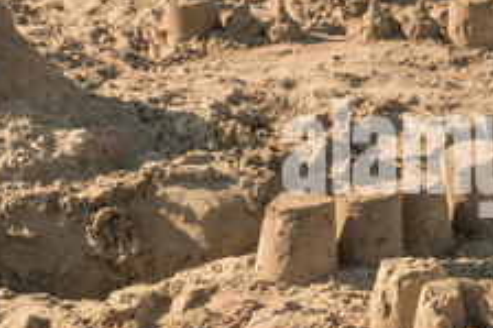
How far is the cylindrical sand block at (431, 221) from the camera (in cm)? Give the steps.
Edge pixels: (427, 193), (427, 257)
Real size ≈ 32.1 cm
Size in pixels = 257 - 193 = 64 px
Focal length ≈ 1420 px
Distance from the camera = focal length * real size / size in pixels = 1420 * 32.1 / 64 = 712.2 cm
